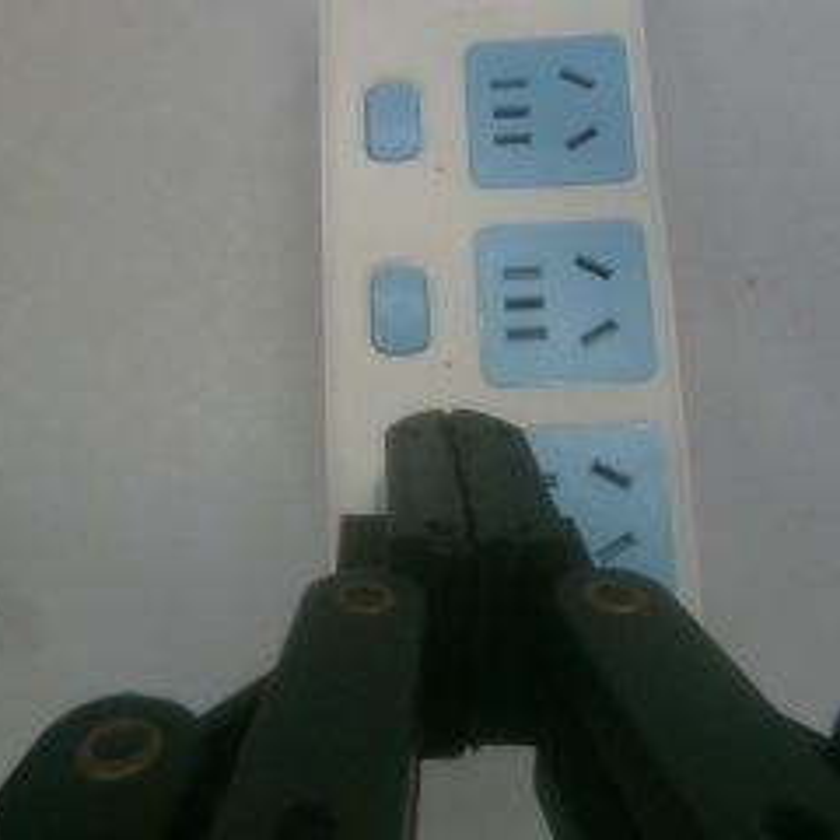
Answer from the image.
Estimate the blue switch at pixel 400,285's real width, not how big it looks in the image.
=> 1.1 centimetres.
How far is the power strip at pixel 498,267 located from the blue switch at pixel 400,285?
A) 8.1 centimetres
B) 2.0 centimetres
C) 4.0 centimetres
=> B
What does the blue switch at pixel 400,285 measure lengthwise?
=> 1.8 centimetres.
